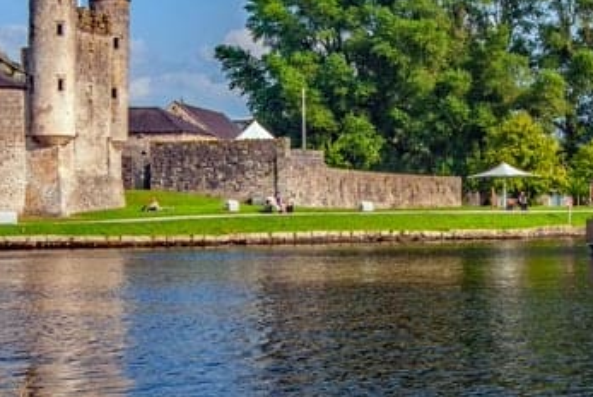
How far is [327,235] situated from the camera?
208 feet

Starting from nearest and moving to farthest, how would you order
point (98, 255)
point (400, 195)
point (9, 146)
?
point (98, 255) → point (9, 146) → point (400, 195)

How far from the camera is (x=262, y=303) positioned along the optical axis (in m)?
31.9

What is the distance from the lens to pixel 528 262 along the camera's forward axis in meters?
47.5

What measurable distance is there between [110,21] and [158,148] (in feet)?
27.9

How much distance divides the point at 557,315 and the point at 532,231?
130ft

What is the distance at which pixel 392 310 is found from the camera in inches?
1179

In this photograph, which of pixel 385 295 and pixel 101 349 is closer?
pixel 101 349

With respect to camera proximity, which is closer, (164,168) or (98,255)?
(98,255)

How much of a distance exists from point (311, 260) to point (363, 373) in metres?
28.6

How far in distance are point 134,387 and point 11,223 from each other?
143 ft

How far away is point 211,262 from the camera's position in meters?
47.9

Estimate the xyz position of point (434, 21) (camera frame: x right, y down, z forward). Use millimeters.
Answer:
(7491, -9574, 79586)

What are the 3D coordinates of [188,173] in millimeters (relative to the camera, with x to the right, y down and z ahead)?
(-5572, -1283, 76704)

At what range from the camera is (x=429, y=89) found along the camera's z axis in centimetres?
7919

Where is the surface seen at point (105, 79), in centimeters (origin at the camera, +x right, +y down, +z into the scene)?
(-914, -568, 7095)

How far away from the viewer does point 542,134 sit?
258 ft

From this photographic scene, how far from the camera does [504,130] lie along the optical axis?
77503 mm

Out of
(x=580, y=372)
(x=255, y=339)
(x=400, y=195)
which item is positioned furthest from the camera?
(x=400, y=195)

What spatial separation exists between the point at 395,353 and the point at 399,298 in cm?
1048

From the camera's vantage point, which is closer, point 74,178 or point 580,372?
point 580,372

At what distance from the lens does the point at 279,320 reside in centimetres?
2801

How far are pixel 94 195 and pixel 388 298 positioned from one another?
37991 millimetres
